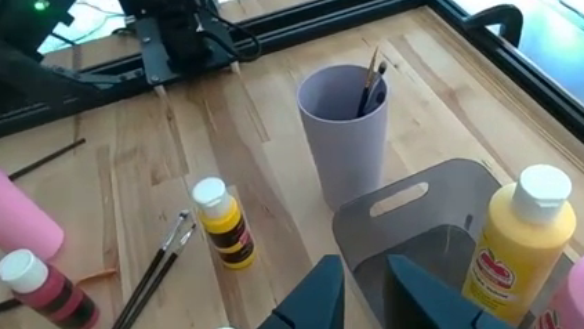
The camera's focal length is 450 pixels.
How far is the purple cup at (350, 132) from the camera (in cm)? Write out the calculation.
Actual size ≈ 6.6 cm
Opposite edges: (309, 144), (386, 122)
Size in the image = √((386 - 309)² + (144 - 122)²) = 80 px
Distance = focal length · actual size / size in the image = 450 · 6.6 / 80 = 37.1 cm
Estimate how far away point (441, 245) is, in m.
0.413
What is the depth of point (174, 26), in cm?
56.5
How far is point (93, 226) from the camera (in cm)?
46.8
